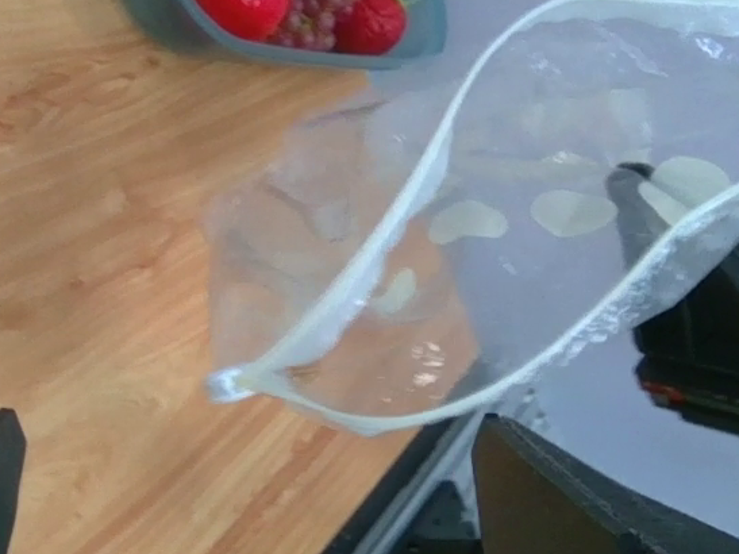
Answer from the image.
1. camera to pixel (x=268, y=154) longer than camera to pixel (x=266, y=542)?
Yep.
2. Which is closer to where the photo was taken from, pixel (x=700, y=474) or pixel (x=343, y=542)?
Pixel (x=343, y=542).
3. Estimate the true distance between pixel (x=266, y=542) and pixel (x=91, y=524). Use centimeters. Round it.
15 centimeters.
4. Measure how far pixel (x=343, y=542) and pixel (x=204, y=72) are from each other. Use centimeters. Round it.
37 centimeters.
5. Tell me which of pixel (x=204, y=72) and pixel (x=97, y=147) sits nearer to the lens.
Pixel (x=97, y=147).
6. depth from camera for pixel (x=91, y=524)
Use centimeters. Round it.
48 centimeters.
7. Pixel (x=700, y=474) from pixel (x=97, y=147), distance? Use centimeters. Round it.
70 centimeters.
